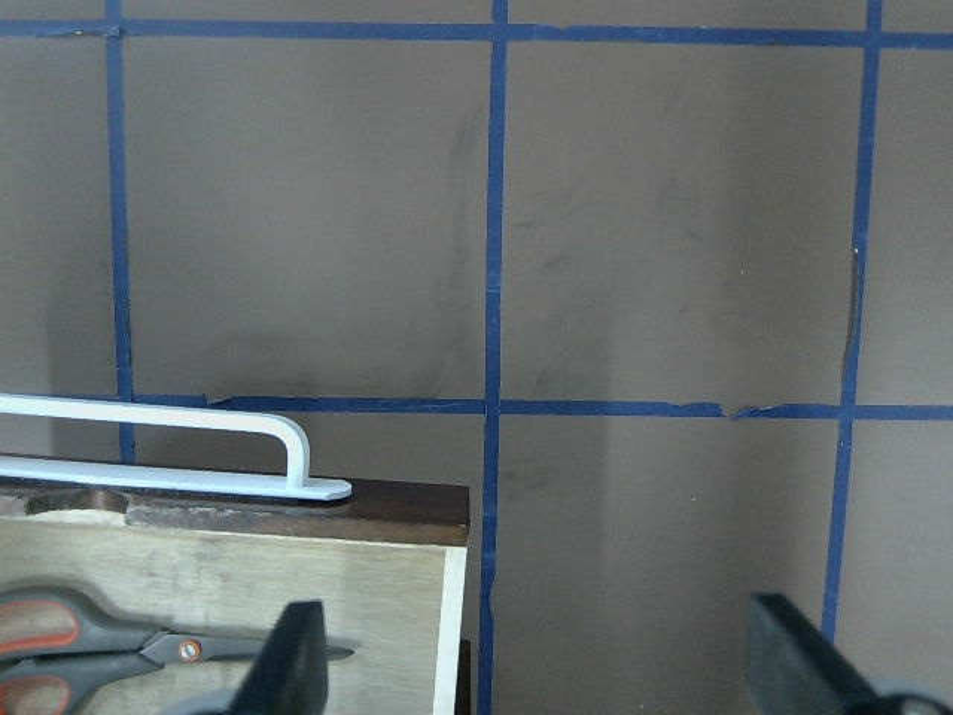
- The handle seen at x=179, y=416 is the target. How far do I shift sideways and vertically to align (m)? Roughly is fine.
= left 0.15 and up 0.02
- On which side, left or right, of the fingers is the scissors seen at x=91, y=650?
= left
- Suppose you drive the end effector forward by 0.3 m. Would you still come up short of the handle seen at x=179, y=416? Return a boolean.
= false
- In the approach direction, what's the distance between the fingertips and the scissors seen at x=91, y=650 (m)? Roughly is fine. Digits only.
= 0.17
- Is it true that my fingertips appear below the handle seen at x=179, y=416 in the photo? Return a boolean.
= true
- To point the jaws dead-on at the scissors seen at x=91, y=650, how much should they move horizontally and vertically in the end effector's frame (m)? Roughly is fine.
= left 0.20 and down 0.10
